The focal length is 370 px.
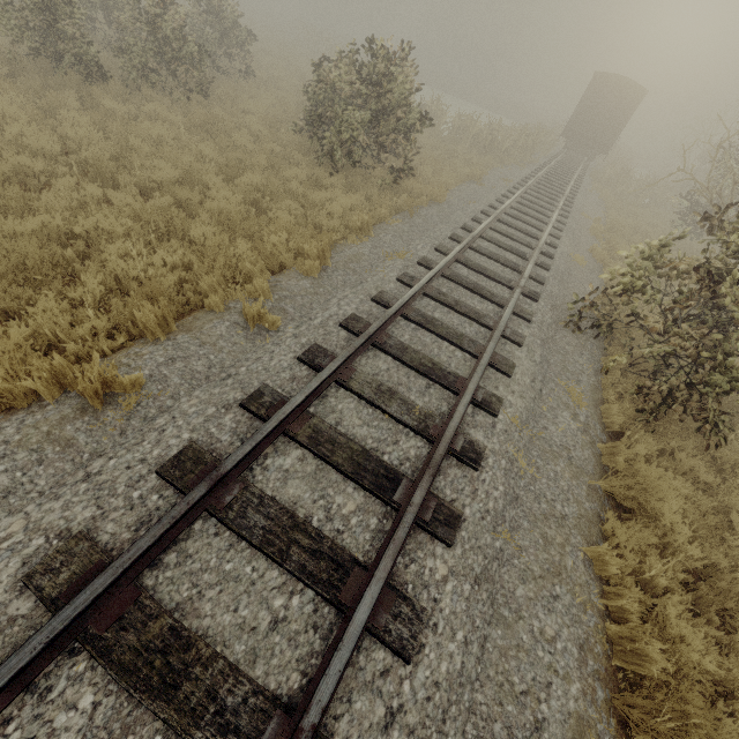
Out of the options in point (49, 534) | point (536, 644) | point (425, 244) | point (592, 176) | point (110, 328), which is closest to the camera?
point (49, 534)

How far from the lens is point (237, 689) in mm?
2307

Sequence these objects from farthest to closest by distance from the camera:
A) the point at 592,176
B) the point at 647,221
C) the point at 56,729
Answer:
1. the point at 592,176
2. the point at 647,221
3. the point at 56,729

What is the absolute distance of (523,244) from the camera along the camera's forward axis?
10.2m

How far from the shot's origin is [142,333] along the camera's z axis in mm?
4910

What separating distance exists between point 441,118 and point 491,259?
55.2ft

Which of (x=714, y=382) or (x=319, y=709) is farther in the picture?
(x=714, y=382)

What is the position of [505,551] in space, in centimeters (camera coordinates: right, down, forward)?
(136, 183, 371)

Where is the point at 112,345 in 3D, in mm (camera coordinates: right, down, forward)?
(-3115, -287, 4480)

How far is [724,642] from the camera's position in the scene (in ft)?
13.8

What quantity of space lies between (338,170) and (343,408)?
9867 millimetres

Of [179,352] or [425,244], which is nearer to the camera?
[179,352]

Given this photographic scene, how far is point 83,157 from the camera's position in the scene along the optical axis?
23.8ft

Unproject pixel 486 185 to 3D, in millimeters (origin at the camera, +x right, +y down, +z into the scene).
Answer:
(4659, -7321, 14688)

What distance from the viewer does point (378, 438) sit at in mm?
4086

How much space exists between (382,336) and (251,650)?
381 cm

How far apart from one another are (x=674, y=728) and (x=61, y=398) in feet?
20.0

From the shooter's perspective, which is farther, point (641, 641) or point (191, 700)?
point (641, 641)

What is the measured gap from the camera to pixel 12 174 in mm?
6055

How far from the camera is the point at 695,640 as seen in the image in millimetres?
3578

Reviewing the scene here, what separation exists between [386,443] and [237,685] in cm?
233

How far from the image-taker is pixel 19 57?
31.3 feet
